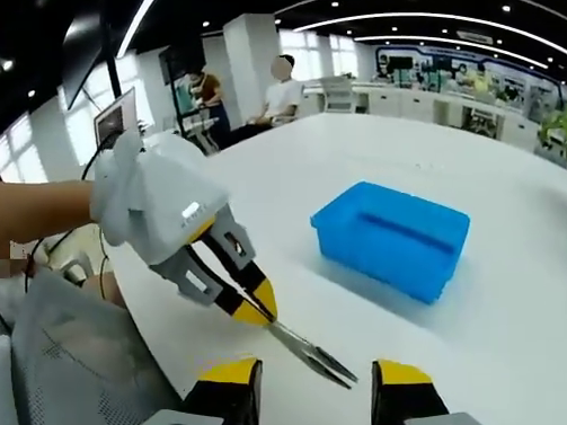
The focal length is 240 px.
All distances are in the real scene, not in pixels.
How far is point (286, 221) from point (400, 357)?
0.259 m

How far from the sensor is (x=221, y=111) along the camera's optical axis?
2278mm

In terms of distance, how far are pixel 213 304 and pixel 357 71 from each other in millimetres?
6307

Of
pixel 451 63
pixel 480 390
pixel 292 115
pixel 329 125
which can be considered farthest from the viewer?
pixel 451 63

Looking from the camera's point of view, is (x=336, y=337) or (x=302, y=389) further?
(x=336, y=337)

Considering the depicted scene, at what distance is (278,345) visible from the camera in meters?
0.202

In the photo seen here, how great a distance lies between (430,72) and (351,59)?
205.3cm

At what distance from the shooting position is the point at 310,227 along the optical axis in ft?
1.150

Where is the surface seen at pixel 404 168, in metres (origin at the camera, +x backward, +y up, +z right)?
(-0.469, 0.104, 0.259)

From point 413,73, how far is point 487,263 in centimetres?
508.9

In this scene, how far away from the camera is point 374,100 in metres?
2.254

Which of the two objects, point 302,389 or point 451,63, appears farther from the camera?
point 451,63

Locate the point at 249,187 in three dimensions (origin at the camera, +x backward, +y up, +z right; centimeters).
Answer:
(-51.3, 5.4, -7.4)

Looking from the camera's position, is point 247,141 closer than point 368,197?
No

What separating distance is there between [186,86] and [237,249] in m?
1.767

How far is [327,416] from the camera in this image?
5.32 inches

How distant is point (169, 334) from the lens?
233 millimetres

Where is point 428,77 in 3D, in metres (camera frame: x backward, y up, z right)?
(-3.622, 2.911, 2.783)

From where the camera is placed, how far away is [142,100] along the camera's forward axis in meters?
3.172

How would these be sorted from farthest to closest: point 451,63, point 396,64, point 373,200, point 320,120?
point 396,64 → point 451,63 → point 320,120 → point 373,200

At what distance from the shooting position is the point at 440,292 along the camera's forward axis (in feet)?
0.614

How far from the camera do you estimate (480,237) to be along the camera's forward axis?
257 mm

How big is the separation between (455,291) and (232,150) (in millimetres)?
787
